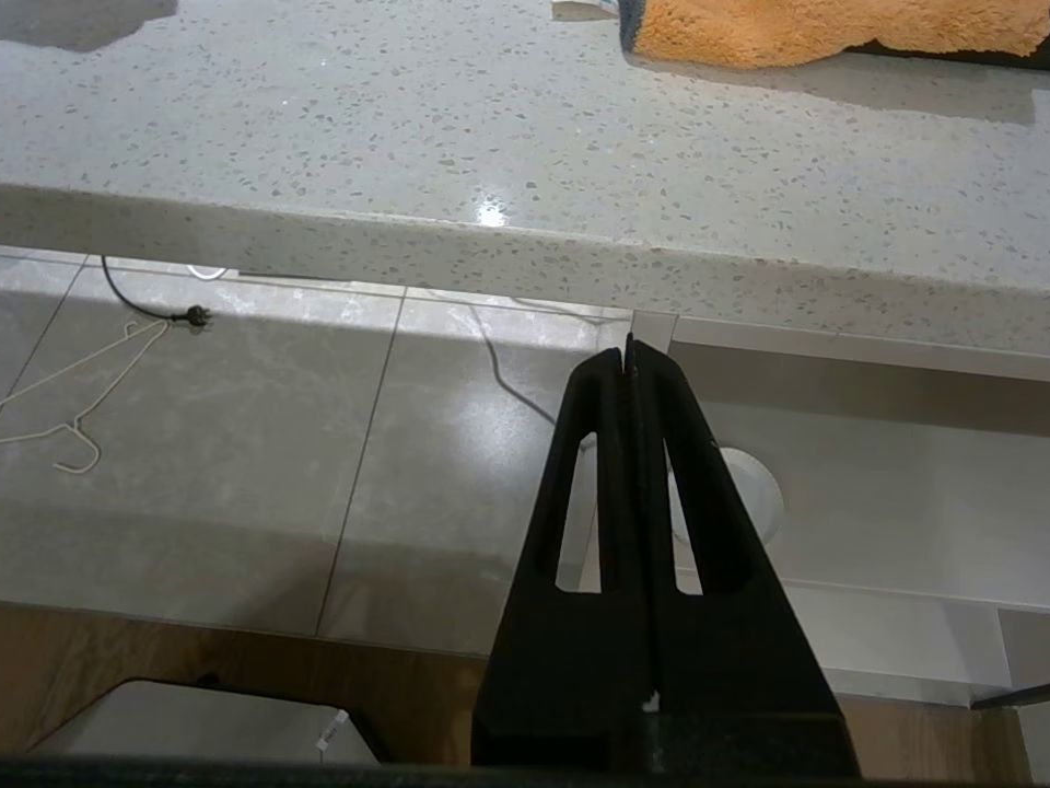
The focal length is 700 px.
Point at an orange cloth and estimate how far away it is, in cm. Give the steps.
Pixel: (742, 34)
Endpoints: (622, 33), (1049, 33)
Size in pixels = 1049 - 622 = 427 px
Real size ~ 17.3 cm
Distance from the camera = focal length * real size / size in pixels = 700 * 17.3 / 427 = 28.4 cm
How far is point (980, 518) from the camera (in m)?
0.587
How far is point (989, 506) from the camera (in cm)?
59.2
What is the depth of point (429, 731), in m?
0.976
